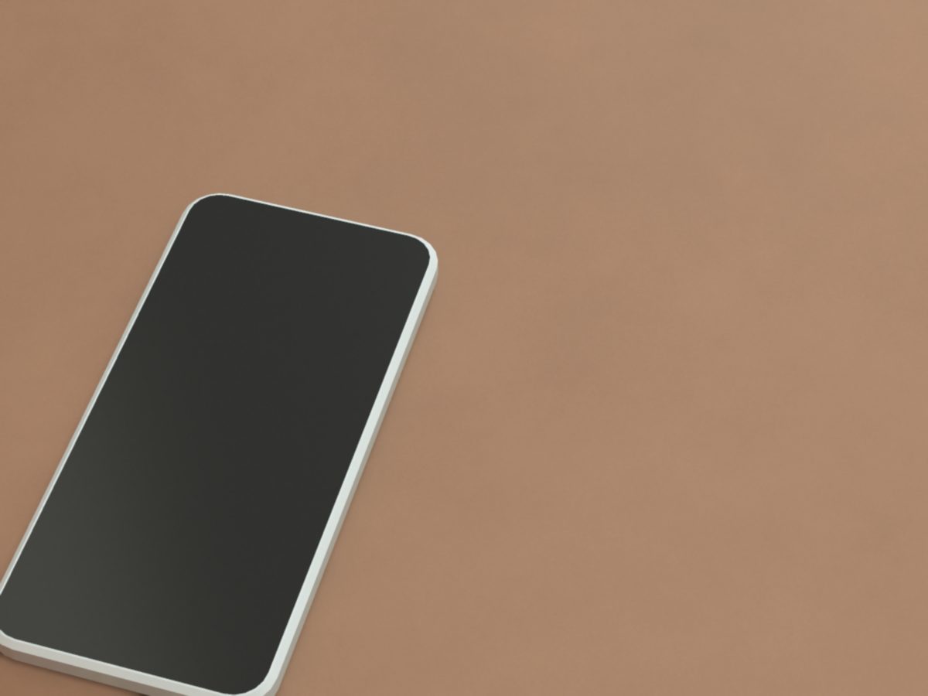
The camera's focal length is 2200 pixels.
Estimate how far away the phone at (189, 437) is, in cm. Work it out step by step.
Actual span ≈ 7.3 cm
Edges: (91, 399), (351, 500)
Span in the image = √((351 - 91)² + (500 - 399)²) = 279 px
Distance = focal length · actual span / span in the image = 2200 · 7.3 / 279 = 57.6 cm
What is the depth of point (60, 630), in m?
0.515
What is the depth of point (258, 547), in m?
0.529
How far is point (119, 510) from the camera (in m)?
0.536
